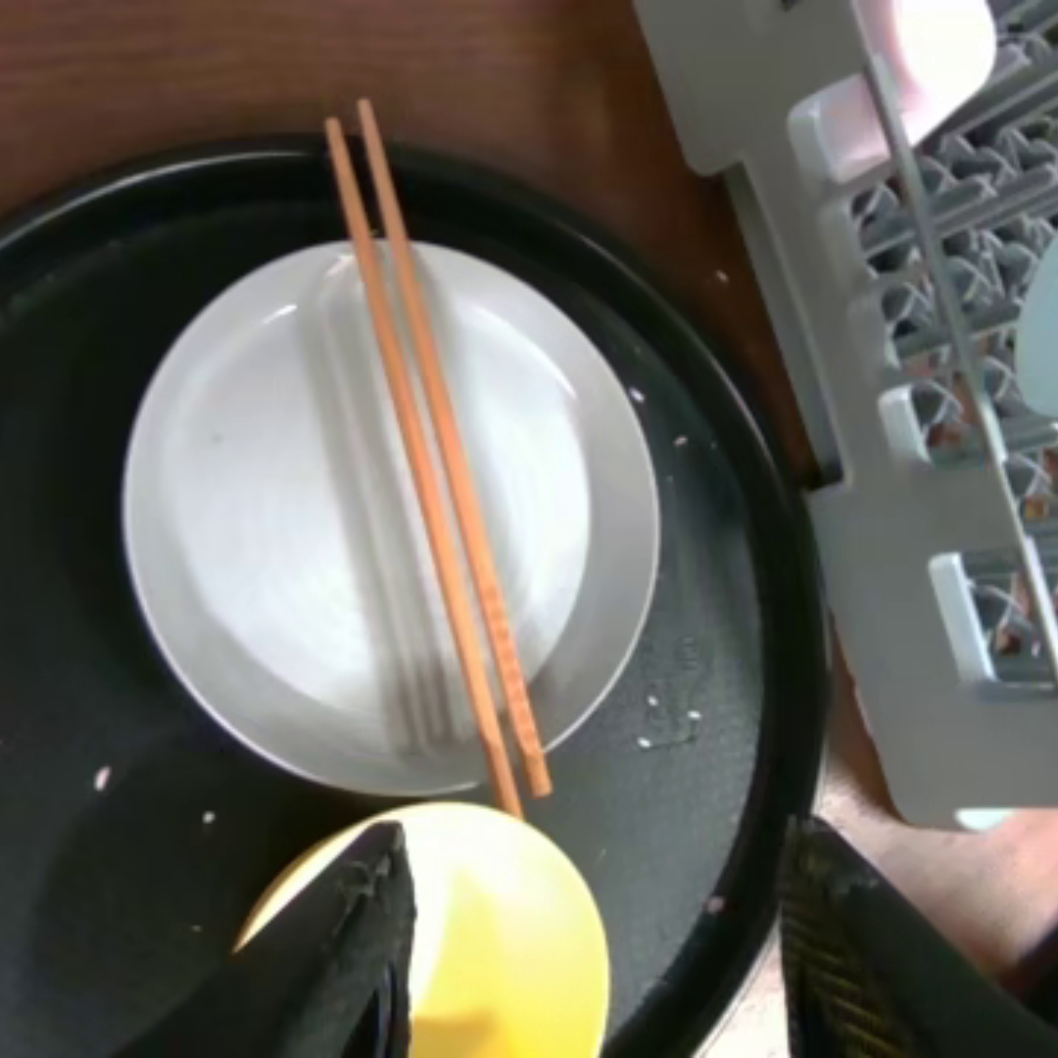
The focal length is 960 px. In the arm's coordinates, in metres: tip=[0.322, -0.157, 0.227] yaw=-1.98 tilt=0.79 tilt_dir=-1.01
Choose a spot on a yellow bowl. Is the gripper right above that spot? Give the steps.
Yellow bowl: pixel (506, 974)
Going straight down, the gripper lands at: (220, 747)
Offset right in the picture: about 0.099 m
Offset up in the picture: about -0.078 m
Picture right, in the arm's axes = (cos(yaw), sin(yaw)) = (cos(-1.98), sin(-1.98)) = (-0.398, -0.917)
Picture up, in the arm's axes = (-sin(yaw), cos(yaw)) = (0.917, -0.398)
Move = offset right * picture right + offset up * picture up = 0.099 * (-0.398, -0.917) + (-0.078) * (0.917, -0.398) = (-0.111, -0.060) m
Target = tip + move = (0.322, -0.157) + (-0.111, -0.060) = (0.211, -0.217) m
Distance to move = sqrt((-0.111)^2 + (-0.060)^2) = 0.126 m
Lined up (within 0.02 m)? 0.126 >= 0.02, so no
